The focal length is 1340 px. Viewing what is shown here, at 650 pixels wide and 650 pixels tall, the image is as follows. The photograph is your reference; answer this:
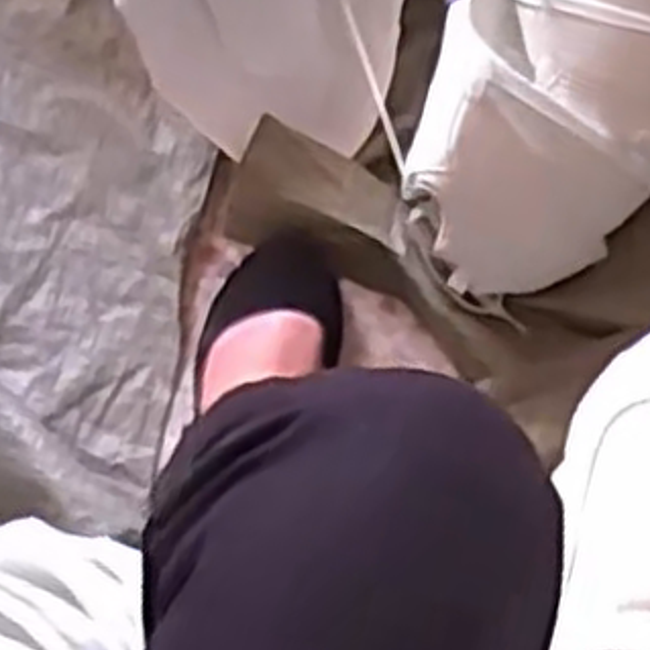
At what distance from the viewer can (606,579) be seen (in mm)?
338

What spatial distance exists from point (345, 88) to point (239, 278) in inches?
6.02

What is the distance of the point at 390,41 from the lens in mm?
942

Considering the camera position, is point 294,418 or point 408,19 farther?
point 408,19

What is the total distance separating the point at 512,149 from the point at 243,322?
0.206 m

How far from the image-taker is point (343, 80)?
0.940 metres

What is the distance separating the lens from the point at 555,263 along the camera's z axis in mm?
879

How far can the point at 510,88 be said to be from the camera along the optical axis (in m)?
0.835

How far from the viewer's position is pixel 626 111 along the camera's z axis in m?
0.849

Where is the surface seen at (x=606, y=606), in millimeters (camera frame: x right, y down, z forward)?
(70, 70, 331)

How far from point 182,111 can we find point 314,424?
0.574 metres

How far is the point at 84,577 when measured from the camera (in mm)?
605

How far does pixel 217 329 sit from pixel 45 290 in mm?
140

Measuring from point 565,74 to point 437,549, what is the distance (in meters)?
0.557

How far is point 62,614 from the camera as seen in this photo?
0.563m

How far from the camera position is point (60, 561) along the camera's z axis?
2.026 feet

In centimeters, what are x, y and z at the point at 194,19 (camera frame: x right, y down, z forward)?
(-9.0, -21.3, 93.9)

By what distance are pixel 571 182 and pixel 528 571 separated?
519mm

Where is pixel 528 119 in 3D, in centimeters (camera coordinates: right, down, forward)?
(12.8, -13.0, 83.1)
